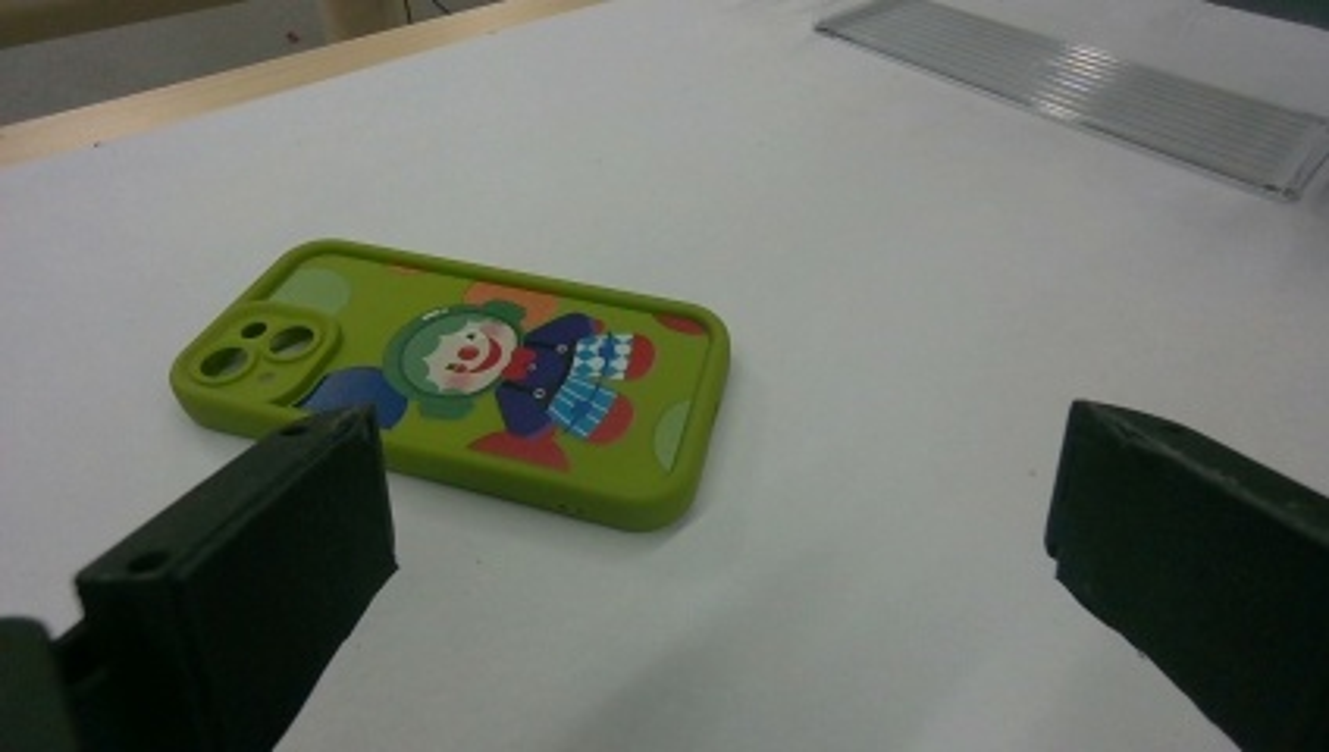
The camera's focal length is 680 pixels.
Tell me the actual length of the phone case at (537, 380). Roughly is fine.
My estimate is 151 millimetres.
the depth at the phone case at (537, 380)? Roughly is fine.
Roughly 194 millimetres.
